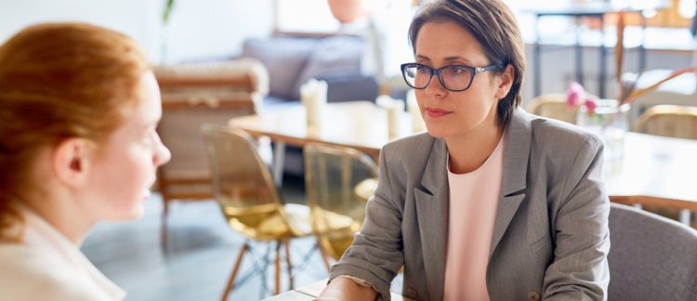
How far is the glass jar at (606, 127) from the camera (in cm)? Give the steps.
Edge pixels: (605, 98), (605, 159)
Physical size ≈ 20.2 cm
Apparent size = 159 − 98 = 61 px
Focal length ≈ 870 px
Distance from the camera = focal length × physical size / apparent size = 870 × 20.2 / 61 = 288.1 cm
